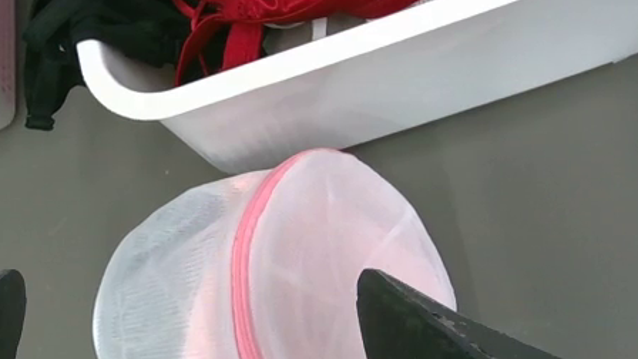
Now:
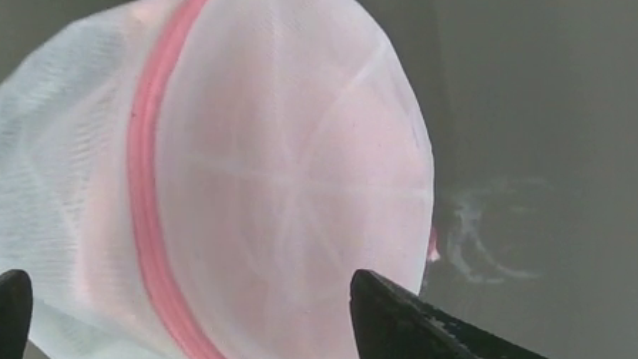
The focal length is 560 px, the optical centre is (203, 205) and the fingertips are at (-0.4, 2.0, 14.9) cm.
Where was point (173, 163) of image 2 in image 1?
[260, 271]
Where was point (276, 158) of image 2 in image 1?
[330, 285]
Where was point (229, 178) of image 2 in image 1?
[297, 288]
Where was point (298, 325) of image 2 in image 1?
out of view
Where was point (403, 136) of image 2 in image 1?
[429, 279]
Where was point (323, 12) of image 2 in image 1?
[364, 187]
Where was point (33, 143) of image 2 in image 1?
[158, 262]
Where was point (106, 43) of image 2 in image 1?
[212, 202]
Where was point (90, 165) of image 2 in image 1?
[200, 275]
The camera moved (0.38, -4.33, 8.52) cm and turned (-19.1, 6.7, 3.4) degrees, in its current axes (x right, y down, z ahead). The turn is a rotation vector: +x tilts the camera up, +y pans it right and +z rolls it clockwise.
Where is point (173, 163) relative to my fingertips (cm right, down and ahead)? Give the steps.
In image 1: (260, 271)
Lens distortion: small
Without the rotation = (260, 271) rotated by (19.1, -6.7, -3.4) degrees = (192, 81)
Shift in y = 81 − 163 = -82 px
Pixels from centre = 81 − 205 = -124 px
Depth = (focal length × move down − pixels from centre × move ahead) ÷ shift = (560 × (-4.33) − (-124) × 8.52) ÷ (-82) = (-2424.8 − (-1056.48)) ÷ (-82) = -1368.32 ÷ (-82) = 16.7 cm
Right of the camera = (x − centre x) × depth ÷ focal length = (173 − 203) × 16.7 ÷ 560 = -0.9 cm
Down from the camera = (y − centre y) × depth ÷ focal length = (163 − 205) × 16.7 ÷ 560 = -1.3 cm
Offset = (right, down, depth) − fingertips = (-0.9, -1.3, 16.7) − (-0.4, 2.0, 14.9) = (-0.5, -3.3, 1.8) cm
Would the fingertips close on that exact spot? no
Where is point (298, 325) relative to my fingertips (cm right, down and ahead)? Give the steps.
In image 1: out of view, so can't triangulate
Depth by eye ≈ 18.1 cm
Right of the camera = (x − centre x) × depth ÷ focal length = (298 − 203) × 18.1 ÷ 560 = 3.1 cm
Down from the camera = (y − centre y) × depth ÷ focal length = (325 − 205) × 18.1 ÷ 560 = 3.9 cm
Offset = (right, down, depth) − fingertips = (3.1, 3.9, 18.1) − (-0.4, 2.0, 14.9) = (3.5, 1.9, 3.2) cm
Would the fingertips close on that exact spot? no
